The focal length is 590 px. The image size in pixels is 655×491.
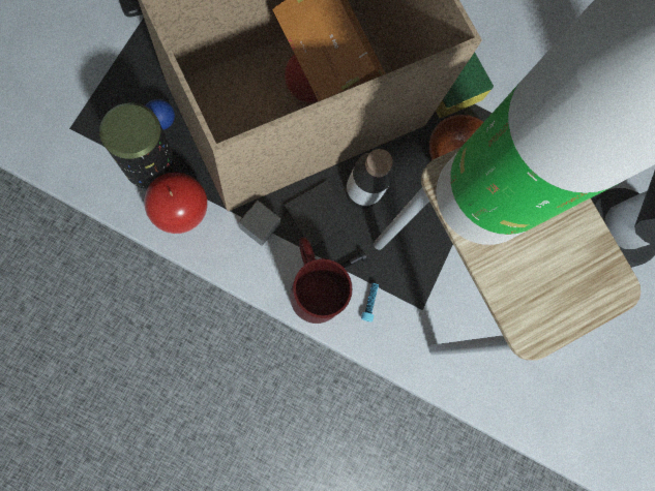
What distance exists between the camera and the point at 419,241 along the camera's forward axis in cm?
78.5

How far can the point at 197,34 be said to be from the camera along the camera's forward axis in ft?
2.342

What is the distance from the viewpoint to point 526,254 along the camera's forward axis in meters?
0.508

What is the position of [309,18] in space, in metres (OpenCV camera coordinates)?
(-0.020, -0.262, 0.674)

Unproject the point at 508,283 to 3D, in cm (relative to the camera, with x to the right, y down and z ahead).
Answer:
(15.5, 3.3, 50.1)

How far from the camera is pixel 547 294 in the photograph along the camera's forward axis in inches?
19.78

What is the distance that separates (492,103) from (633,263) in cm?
29.0

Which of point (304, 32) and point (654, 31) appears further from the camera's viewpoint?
point (304, 32)

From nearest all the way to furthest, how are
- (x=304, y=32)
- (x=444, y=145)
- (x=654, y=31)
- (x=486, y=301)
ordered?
(x=654, y=31) < (x=486, y=301) < (x=304, y=32) < (x=444, y=145)

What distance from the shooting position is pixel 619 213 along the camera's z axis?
75.1 cm

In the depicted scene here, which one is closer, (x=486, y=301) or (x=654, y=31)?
(x=654, y=31)

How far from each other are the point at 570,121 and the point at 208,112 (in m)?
0.576

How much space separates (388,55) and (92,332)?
116.4cm

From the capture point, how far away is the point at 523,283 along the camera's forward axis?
50.2 centimetres

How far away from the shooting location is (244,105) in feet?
2.608

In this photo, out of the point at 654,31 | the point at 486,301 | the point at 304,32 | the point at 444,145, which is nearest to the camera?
the point at 654,31

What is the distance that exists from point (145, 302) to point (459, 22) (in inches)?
49.14

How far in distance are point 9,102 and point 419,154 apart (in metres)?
0.548

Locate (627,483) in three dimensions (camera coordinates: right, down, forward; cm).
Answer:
(38.4, 30.4, 74.9)

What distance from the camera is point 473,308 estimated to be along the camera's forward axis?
775 mm

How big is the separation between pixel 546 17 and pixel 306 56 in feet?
1.390

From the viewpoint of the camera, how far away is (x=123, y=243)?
1642mm
